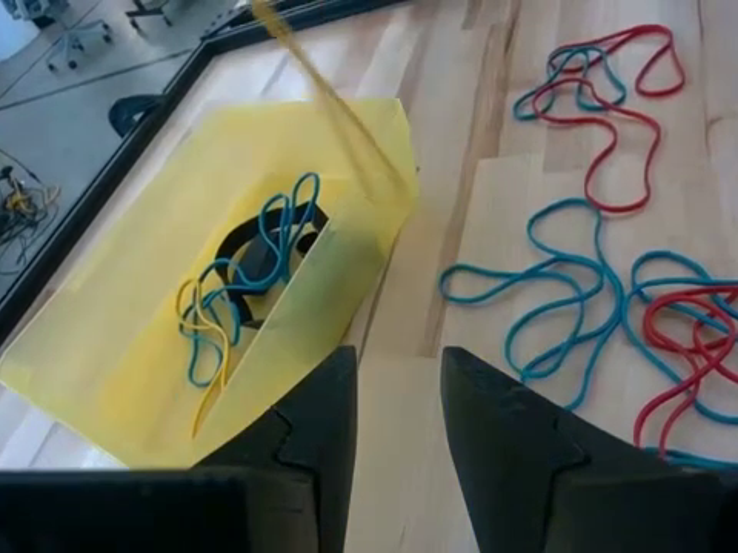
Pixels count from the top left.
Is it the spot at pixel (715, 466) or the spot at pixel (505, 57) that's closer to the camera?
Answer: The spot at pixel (715, 466).
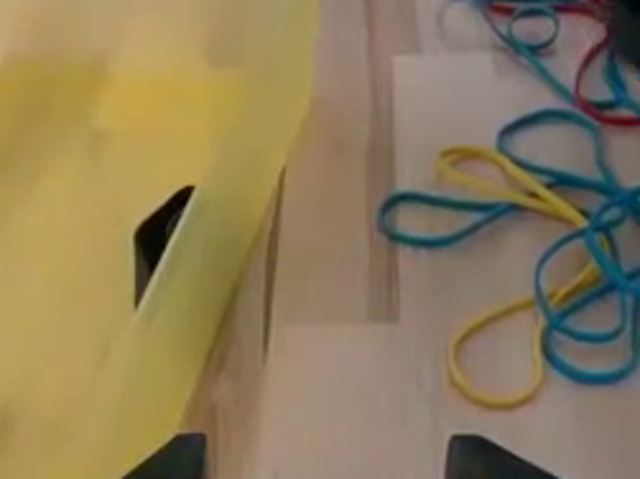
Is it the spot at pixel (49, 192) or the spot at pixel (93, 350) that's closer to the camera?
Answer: The spot at pixel (93, 350).
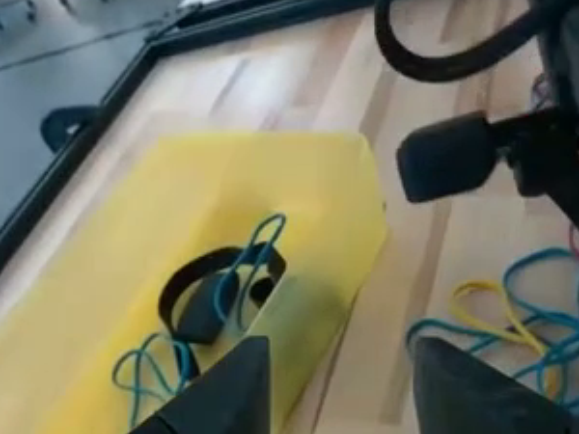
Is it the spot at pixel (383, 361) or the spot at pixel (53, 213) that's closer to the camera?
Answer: The spot at pixel (383, 361).
